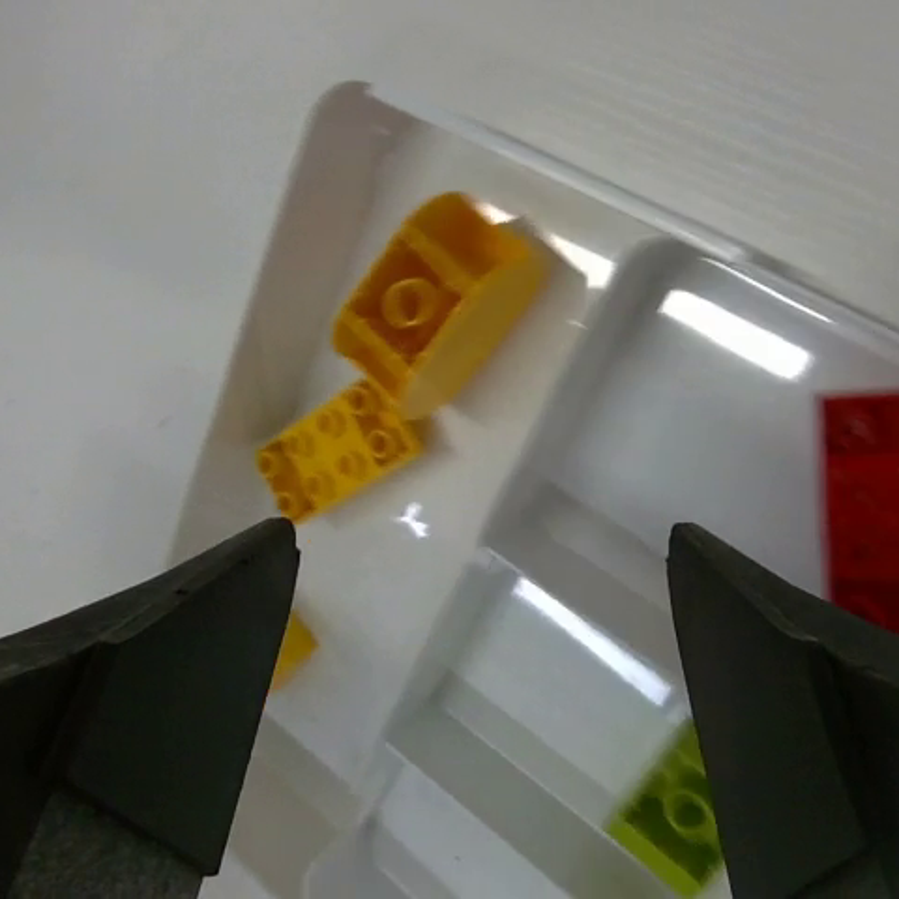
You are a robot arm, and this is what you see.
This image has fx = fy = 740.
A grasp on the orange lego located at (456, 280) requires a jaw opening of about 2.3 in.
Of the orange lego located at (456, 280) and the red lego located at (892, 444), the more distant from the viewpoint is the orange lego.
The Euclidean distance from the red lego located at (892, 444) to the orange lego located at (456, 280) measures 4.9 in.
